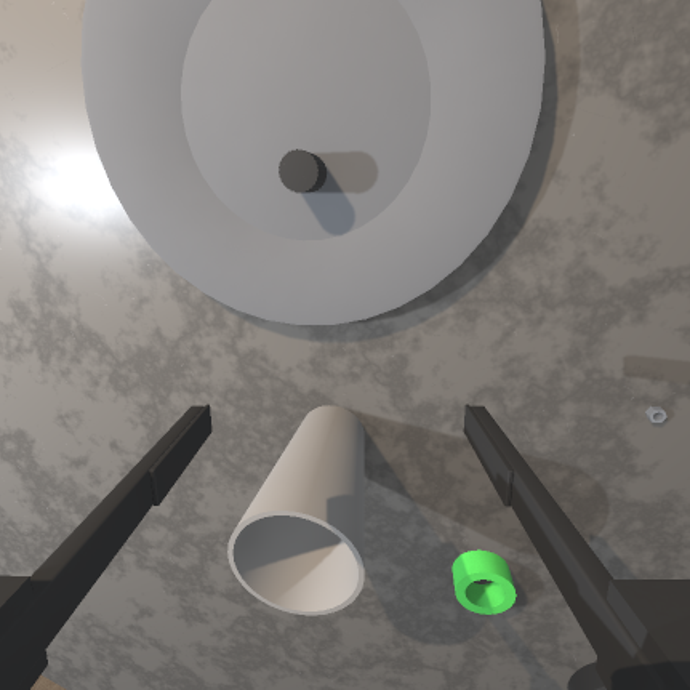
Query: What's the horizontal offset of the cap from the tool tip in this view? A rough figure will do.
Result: 2 cm left.
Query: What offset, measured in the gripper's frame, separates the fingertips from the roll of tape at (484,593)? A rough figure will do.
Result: 12 cm right, 24 cm down, 14 cm forward.
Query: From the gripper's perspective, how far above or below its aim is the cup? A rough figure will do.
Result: 13 cm down.
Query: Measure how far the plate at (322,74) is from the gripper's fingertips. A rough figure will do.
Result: About 19 cm.
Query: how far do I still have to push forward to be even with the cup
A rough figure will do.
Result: About 7 cm.
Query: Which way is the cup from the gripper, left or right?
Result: Left.
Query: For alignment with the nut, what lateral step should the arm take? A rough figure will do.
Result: 21 cm right.
